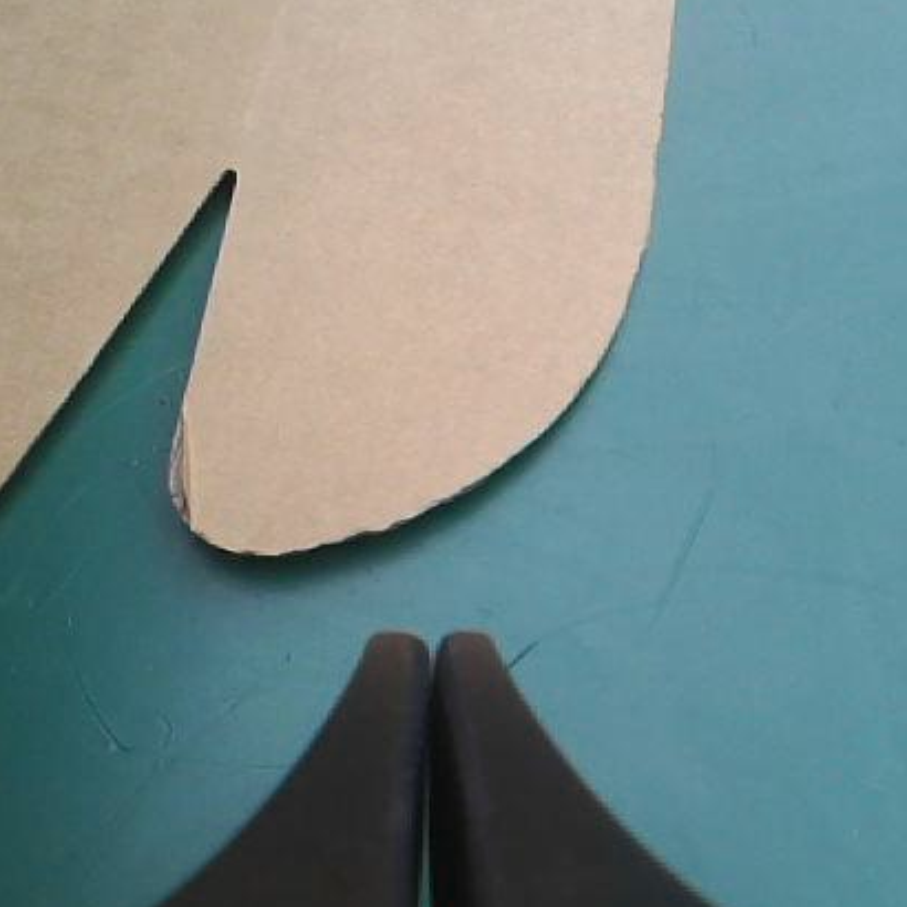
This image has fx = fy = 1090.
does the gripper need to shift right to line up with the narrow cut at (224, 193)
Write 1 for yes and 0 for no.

0

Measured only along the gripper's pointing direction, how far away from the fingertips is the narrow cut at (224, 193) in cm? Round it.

approx. 16 centimeters

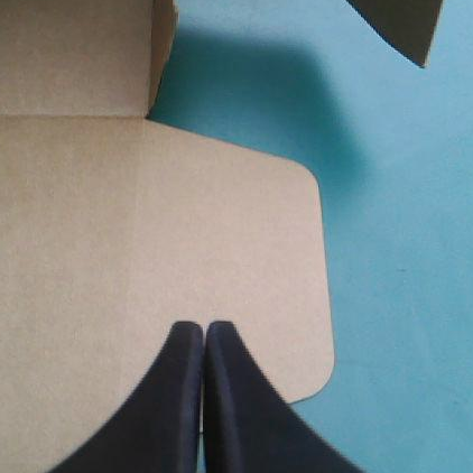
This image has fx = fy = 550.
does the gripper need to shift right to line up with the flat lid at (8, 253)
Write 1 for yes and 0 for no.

0

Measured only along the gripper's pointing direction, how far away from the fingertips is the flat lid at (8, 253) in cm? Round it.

approx. 15 centimeters

